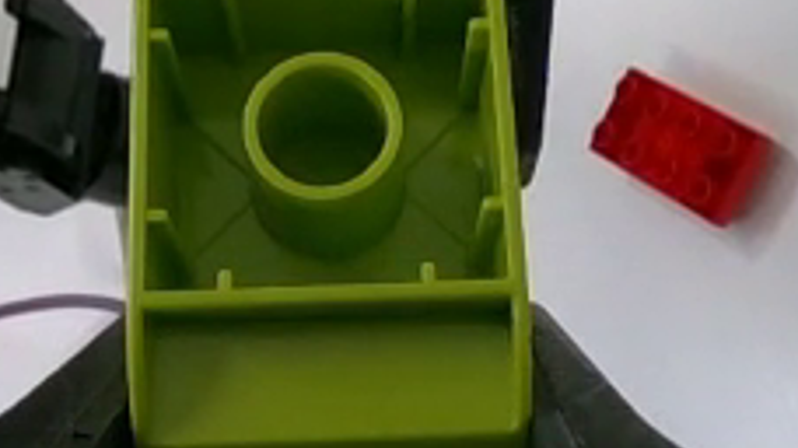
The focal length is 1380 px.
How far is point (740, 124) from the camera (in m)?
0.420
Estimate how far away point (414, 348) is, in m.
0.110
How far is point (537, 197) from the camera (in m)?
0.505
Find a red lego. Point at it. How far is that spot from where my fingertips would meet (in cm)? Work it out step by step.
Where the fingertips would meet: at (343, 328), depth ≈ 14.9 cm
Red lego: at (691, 152), depth ≈ 43.1 cm
Forward = object depth - fingertip depth = 43.1 - 14.9 = 28.2 cm
Right of the fingertips ≈ 9.8 cm
Down from the fingertips ≈ -1.9 cm
Distance = √(forward² + right² + down²) = √(28.2² + 9.8² + (-1.9)²) = 29.9 cm
